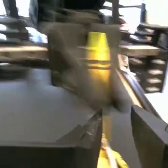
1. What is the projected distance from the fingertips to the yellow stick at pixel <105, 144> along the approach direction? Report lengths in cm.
10.7 cm.
